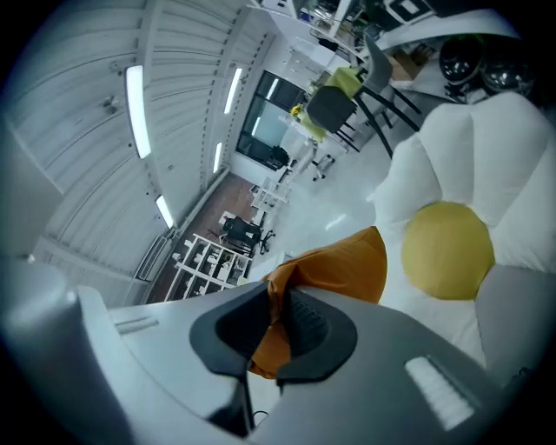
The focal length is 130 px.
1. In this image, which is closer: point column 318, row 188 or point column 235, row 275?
point column 318, row 188
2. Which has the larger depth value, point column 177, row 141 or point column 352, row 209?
point column 177, row 141
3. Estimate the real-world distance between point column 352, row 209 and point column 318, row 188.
roughly 0.96 m
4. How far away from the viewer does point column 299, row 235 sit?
roughly 1.96 m
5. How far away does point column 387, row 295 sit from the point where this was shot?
roughly 0.40 m
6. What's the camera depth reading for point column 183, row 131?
roughly 2.18 m
